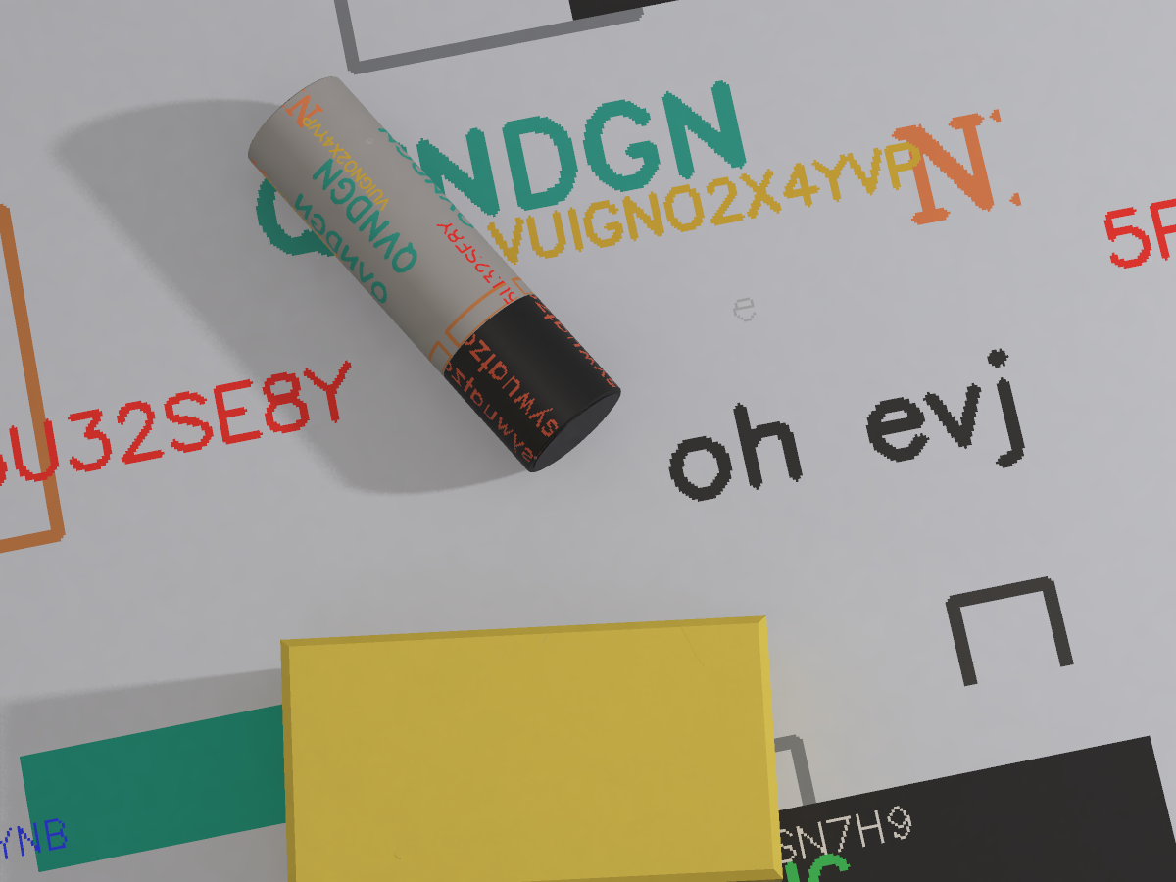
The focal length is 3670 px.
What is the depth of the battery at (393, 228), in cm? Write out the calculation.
True span ≈ 6.7 cm
Edges: (282, 105), (582, 439)
Apparent span = √((582 − 282)² + (439 − 105)²) = 449 px
Distance from the camera = focal length × true span ÷ apparent span = 3670 × 6.7 ÷ 449 = 54.8 cm
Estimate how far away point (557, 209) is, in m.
0.559
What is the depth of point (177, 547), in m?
0.547
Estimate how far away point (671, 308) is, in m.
0.555
